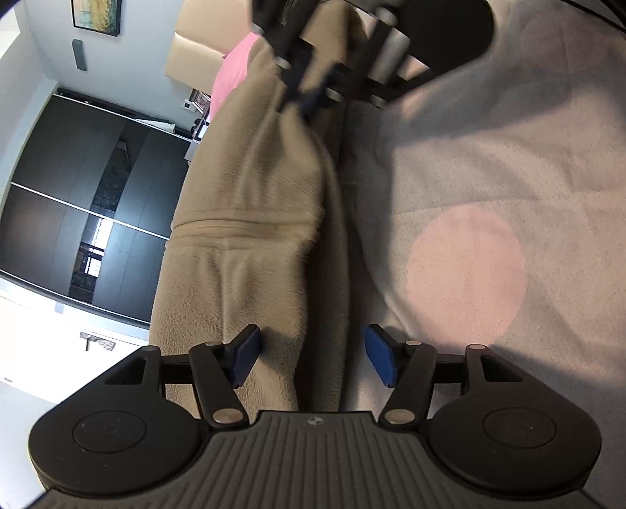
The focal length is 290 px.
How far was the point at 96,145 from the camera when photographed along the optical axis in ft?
6.093

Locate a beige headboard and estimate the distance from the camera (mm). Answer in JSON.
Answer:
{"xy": [196, 55], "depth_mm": 1228}

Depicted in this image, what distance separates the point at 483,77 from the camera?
5.64 inches

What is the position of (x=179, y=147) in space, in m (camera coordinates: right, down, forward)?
(-1.244, -1.046, 2.290)

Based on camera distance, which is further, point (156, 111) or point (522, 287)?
point (156, 111)

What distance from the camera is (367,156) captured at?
22.6 centimetres

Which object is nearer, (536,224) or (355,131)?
(536,224)

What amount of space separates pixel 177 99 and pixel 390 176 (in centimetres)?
236.8

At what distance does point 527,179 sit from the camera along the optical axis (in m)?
0.111

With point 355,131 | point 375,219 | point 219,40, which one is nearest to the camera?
point 375,219

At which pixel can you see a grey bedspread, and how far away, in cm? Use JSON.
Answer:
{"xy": [509, 176], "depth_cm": 12.1}

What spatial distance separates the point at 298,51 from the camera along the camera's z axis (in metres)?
0.138

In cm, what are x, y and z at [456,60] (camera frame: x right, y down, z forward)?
(7.0, -10.3, 10.9)

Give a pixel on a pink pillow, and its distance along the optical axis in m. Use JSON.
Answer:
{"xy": [231, 74], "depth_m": 0.921}

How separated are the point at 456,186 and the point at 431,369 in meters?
0.109

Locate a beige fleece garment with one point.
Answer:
(243, 235)

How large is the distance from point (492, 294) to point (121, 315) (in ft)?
8.717

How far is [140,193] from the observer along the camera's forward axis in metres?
2.129

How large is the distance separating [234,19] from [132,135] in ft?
5.422

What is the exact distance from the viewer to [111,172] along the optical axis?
1.965 meters

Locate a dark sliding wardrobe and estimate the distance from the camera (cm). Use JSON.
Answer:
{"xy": [78, 196], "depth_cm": 181.0}

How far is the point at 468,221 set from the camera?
13.6cm
